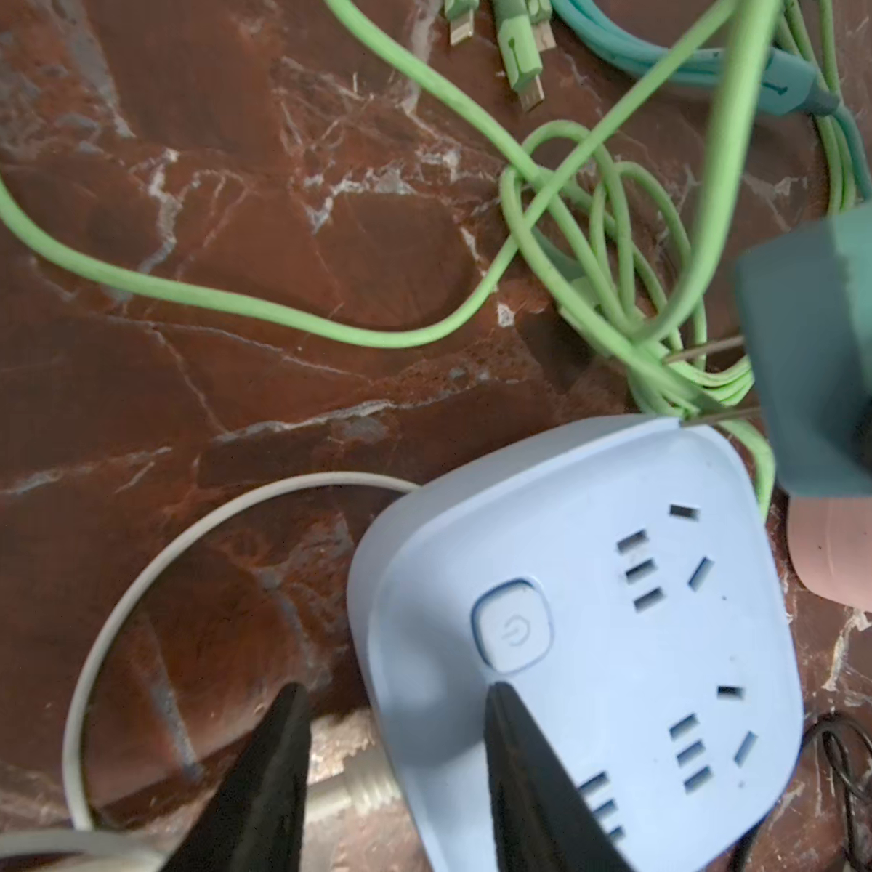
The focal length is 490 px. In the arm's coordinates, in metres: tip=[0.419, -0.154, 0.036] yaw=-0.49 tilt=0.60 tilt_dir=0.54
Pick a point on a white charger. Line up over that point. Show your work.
White charger: pixel (572, 570)
Going straight down, the gripper lands at: (393, 716)
Error right in the image ≈ 0.038 m
Error up in the image ≈ 0.024 m
Image right, in the arm's axes = (cos(yaw), sin(yaw)) = (cos(-0.49), sin(-0.49)) = (0.882, -0.471)
Image up, in the arm's axes = (-sin(yaw), cos(yaw)) = (0.471, 0.882)
Move = error right * image right + error up * image up = 0.038 * (0.882, -0.471) + 0.024 * (0.471, 0.882) = (0.045, 0.003) m
New position = tip + move = (0.419, -0.154) + (0.045, 0.003) = (0.464, -0.151) m
Length of the move = sqrt(0.045^2 + 0.003^2) = 0.045 m
Lined up before the move (within 0.02 m)? 0.045 >= 0.02, so no
